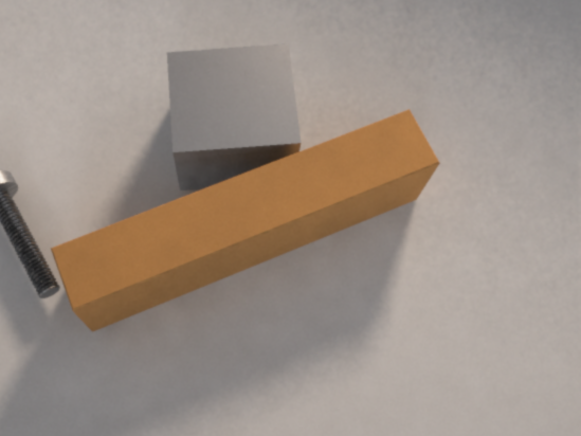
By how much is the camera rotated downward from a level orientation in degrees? 70
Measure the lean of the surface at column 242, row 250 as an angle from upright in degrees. 0
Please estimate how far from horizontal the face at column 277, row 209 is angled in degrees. 0
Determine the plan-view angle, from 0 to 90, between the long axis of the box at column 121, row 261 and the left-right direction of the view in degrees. 24
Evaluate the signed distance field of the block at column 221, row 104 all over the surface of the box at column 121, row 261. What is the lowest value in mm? 4
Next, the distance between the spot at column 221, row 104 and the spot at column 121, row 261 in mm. 97
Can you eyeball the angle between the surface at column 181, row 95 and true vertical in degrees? 90
